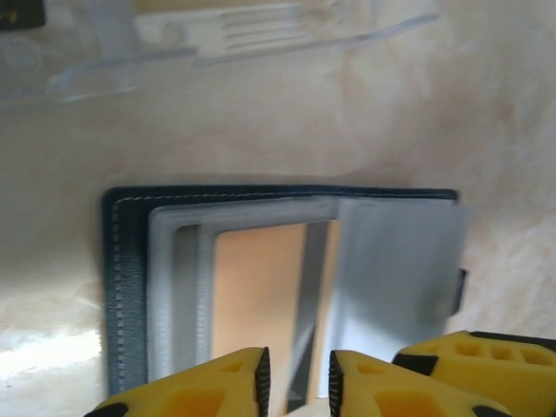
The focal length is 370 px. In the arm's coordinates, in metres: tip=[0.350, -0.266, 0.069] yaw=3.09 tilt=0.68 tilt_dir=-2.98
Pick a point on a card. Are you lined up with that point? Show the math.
Card: pixel (256, 284)
Where the gripper would land if lowered vertically: (222, 301)
Offset right in the picture ≈ 0.014 m
Offset up in the picture ≈ 0.002 m
Picture right, in the arm's axes = (cos(yaw), sin(yaw)) = (cos(3.09), sin(3.09)) = (-0.999, 0.052)
Picture up, in the arm's axes = (-sin(yaw), cos(yaw)) = (-0.052, -0.999)
Move = offset right × picture right + offset up × picture up = 0.014 × (-0.999, 0.052) + 0.002 × (-0.052, -0.999) = (-0.014, -0.001) m
New position = tip + move = (0.350, -0.266) + (-0.014, -0.001) = (0.336, -0.267) m
Length of the move = √((-0.014)² + (-0.001)²) = 0.014 m
Lined up (within 0.02 m)? 0.014 < 0.02, so yes
